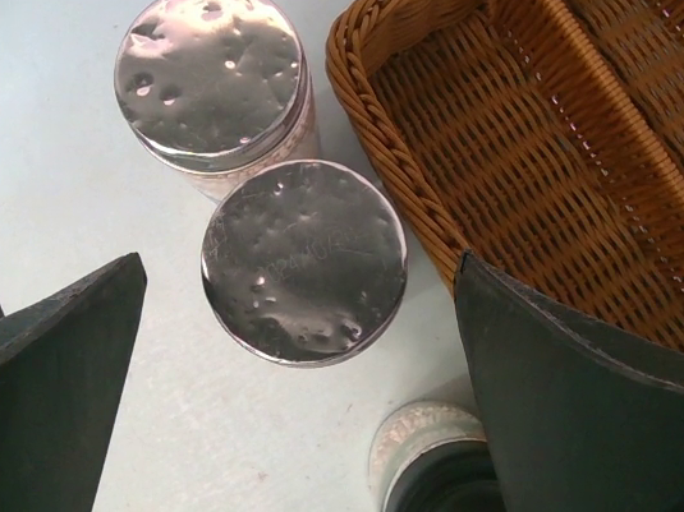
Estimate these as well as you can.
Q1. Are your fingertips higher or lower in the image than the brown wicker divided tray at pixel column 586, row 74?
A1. Lower

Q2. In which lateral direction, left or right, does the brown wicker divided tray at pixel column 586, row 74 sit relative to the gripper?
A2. Right

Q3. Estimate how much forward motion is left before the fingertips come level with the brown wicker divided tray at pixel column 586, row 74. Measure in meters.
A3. 0.120 m

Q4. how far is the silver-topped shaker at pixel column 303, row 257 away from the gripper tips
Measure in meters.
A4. 0.004 m

